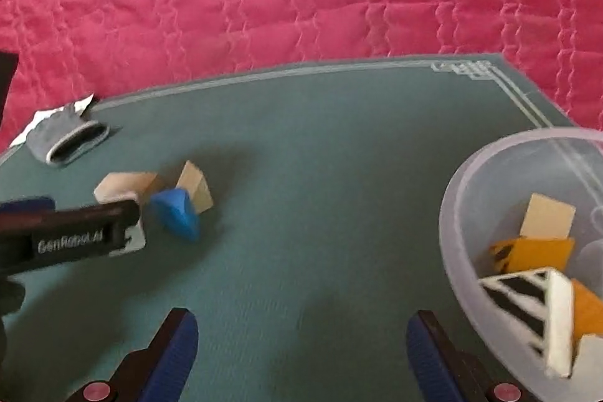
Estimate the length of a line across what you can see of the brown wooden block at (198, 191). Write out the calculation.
True size ≈ 3.4 cm
Edges: (182, 170), (211, 207)
Size in the image = √((211 − 182)² + (207 − 170)²) = 47 px
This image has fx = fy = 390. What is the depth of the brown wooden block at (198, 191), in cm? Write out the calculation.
Distance = focal length × true size ÷ size in the image = 390 × 3.4 ÷ 47 = 28.2 cm
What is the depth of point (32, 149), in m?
0.43
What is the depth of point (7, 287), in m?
0.15
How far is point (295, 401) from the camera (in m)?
0.15
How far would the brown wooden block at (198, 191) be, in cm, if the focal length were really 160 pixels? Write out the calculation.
Distance = focal length × true size ÷ size in the image = 160 × 3.4 ÷ 47 = 11.6 cm
